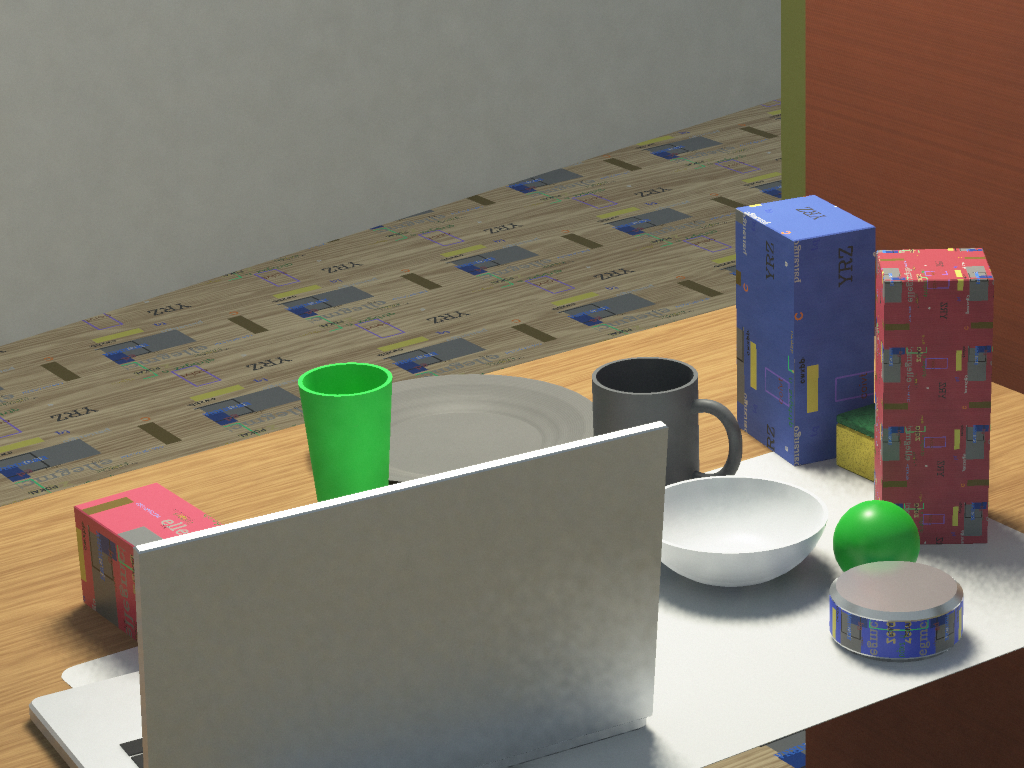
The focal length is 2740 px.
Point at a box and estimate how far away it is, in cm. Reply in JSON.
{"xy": [803, 323], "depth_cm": 199.4}
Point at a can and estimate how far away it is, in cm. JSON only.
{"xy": [896, 611], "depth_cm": 171.7}
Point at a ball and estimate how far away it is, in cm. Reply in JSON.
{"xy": [875, 535], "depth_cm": 180.1}
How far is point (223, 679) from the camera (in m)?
1.489
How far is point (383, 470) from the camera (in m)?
1.927
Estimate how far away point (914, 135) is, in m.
2.263
